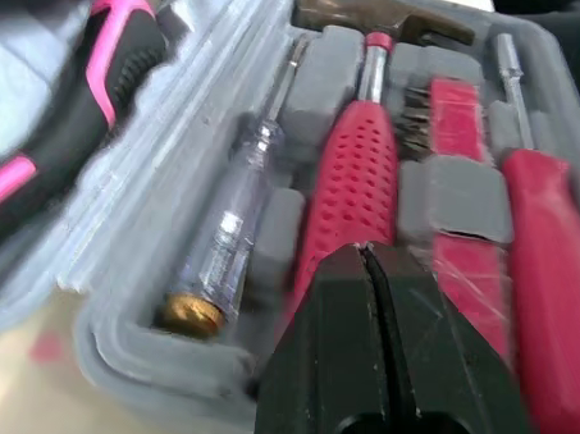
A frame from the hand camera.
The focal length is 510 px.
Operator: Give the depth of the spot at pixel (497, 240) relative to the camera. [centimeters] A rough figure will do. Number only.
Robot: 12
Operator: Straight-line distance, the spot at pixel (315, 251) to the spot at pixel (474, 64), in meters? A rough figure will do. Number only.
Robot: 0.11
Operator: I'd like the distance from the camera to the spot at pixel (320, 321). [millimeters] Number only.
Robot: 68
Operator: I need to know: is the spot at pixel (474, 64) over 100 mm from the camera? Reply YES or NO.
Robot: YES
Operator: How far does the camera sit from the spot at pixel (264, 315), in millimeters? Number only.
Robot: 115
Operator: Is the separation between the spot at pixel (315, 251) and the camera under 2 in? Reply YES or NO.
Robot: NO
